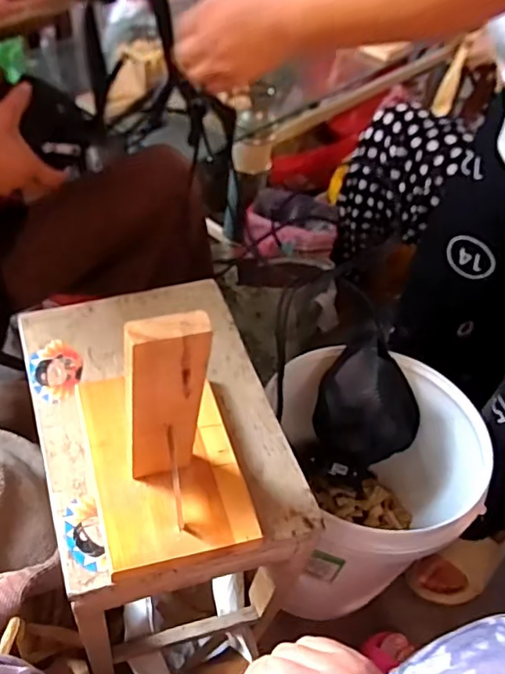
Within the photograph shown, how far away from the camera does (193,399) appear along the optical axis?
1.448 ft

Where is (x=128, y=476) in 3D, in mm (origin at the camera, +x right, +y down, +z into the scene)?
(-117, 132, 505)

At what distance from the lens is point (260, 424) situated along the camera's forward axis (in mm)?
604

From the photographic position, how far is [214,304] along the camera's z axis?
0.71 meters

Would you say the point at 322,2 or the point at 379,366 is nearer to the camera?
the point at 322,2

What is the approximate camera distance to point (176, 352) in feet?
1.27

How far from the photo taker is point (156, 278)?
913 mm

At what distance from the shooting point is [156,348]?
1.235ft

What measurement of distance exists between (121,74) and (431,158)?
0.54 metres

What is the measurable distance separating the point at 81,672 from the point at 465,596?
0.62 m

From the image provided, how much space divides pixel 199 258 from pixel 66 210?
0.23 metres

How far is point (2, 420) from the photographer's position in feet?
3.03

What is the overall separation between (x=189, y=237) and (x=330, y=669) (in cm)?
69.9

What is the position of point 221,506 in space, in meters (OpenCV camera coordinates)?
(-0.029, 0.157, 0.503)

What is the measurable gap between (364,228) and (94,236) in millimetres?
566

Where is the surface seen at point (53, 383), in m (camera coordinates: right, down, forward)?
(-0.221, 0.053, 0.600)

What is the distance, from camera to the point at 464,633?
50.2 centimetres

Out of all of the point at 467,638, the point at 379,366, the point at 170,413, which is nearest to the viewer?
the point at 170,413

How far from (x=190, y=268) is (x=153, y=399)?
535 millimetres

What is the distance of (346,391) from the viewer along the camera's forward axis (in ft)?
2.58

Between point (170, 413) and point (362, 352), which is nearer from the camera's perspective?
point (170, 413)

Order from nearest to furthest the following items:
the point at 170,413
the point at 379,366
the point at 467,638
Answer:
the point at 170,413
the point at 467,638
the point at 379,366
